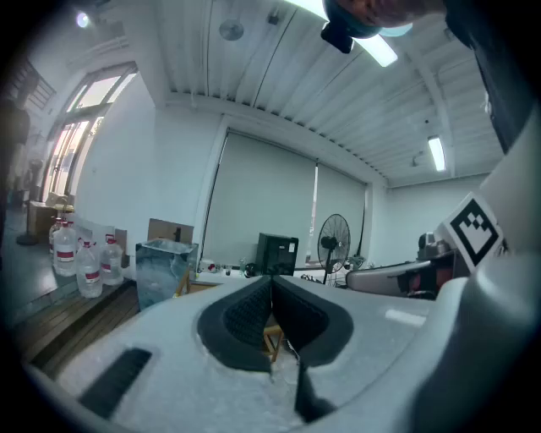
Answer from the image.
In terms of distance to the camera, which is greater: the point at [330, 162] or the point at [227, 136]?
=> The point at [330, 162]
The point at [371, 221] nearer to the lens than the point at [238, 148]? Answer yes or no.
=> No
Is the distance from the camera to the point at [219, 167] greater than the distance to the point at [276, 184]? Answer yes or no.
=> No
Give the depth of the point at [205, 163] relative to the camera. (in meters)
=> Approx. 1.57 m
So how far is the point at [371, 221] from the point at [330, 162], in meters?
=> Approx. 1.82 m
